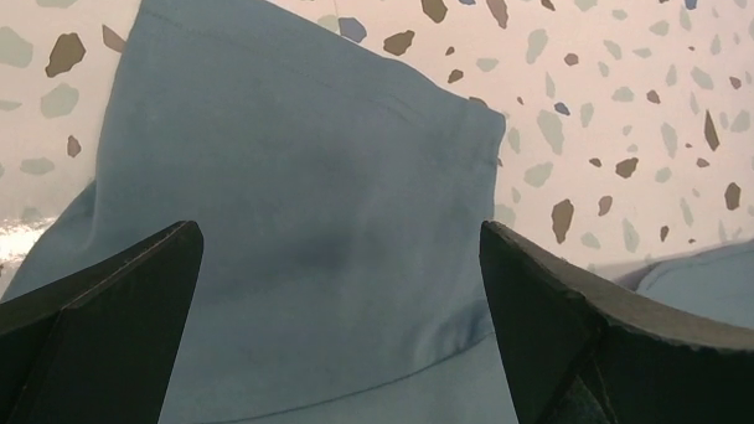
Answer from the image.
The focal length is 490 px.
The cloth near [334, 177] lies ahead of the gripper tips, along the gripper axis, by 6 centimeters.
